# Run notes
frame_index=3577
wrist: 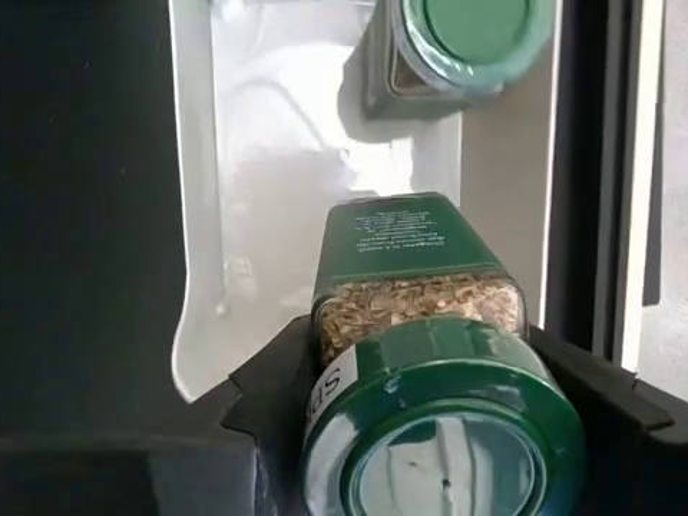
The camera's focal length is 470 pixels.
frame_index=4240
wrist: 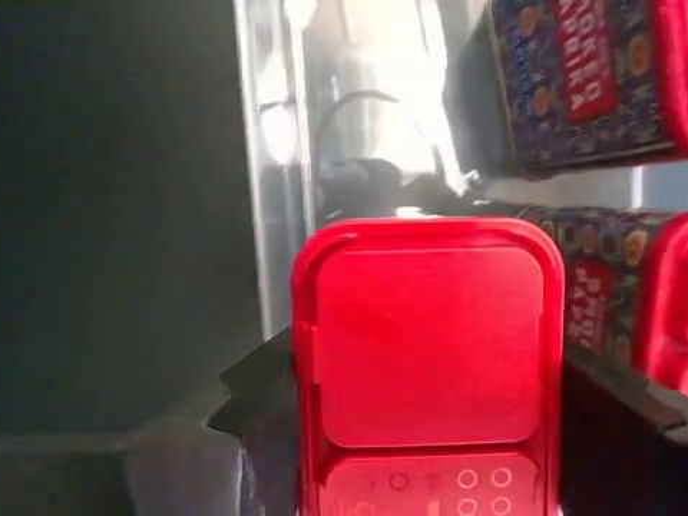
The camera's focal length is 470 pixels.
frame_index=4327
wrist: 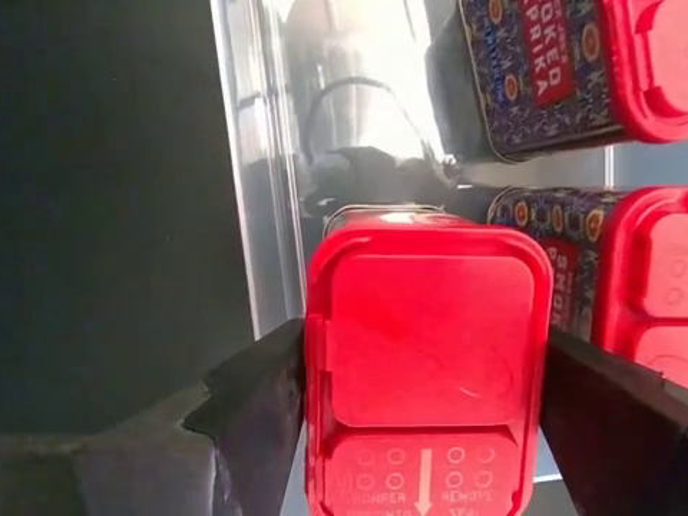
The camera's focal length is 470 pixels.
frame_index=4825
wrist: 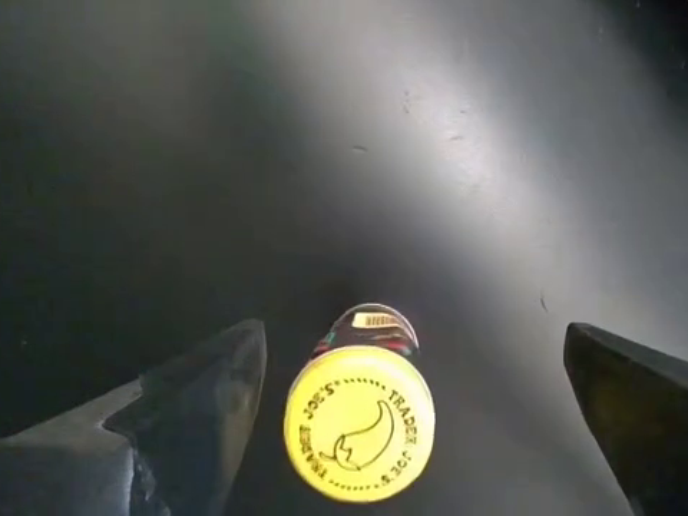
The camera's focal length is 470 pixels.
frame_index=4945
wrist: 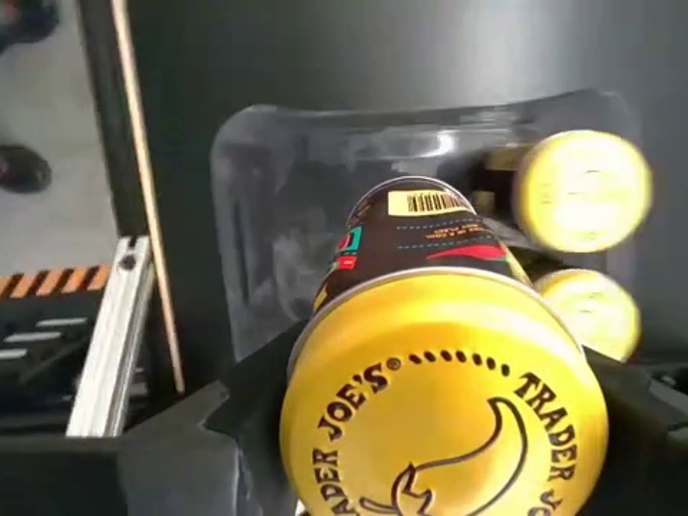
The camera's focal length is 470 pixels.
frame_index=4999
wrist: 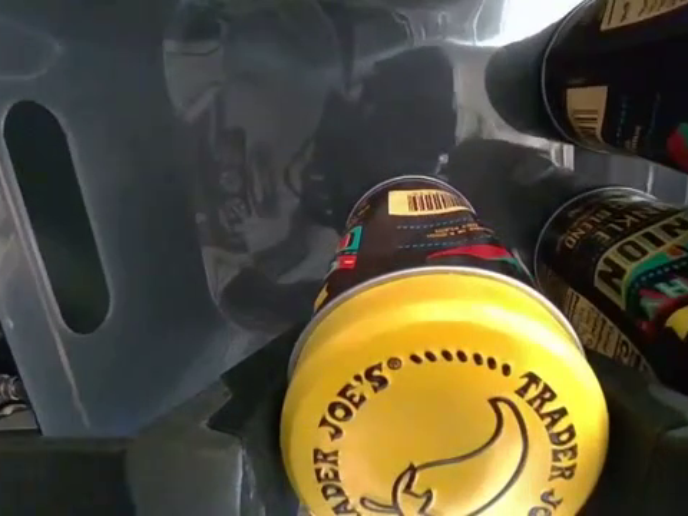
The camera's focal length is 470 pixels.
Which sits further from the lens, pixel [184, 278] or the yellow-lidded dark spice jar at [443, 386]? The more distant is pixel [184, 278].
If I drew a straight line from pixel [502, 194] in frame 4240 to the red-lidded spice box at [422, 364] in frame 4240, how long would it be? Just about 0.104m.
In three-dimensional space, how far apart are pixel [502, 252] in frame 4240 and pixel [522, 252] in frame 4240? Just about 0.003m.
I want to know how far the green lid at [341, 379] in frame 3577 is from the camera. Looks like 0.068m.
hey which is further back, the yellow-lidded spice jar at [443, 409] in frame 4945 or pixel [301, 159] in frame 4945 The more distant is pixel [301, 159] in frame 4945.
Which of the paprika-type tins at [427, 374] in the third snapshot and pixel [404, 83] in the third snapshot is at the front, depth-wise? I'd say the paprika-type tins at [427, 374] in the third snapshot.
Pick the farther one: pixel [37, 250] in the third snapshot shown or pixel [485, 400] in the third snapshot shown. It would be pixel [37, 250] in the third snapshot shown.
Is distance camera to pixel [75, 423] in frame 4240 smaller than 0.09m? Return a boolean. false
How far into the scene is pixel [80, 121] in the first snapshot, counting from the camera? Depth: 0.225m.
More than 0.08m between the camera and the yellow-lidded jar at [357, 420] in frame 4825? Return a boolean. true
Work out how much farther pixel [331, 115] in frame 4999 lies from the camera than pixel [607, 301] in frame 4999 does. My estimate is 0.048m.
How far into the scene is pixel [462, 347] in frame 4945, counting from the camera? I'd say 0.061m.
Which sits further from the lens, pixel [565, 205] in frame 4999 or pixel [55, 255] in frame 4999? My answer is pixel [565, 205] in frame 4999.
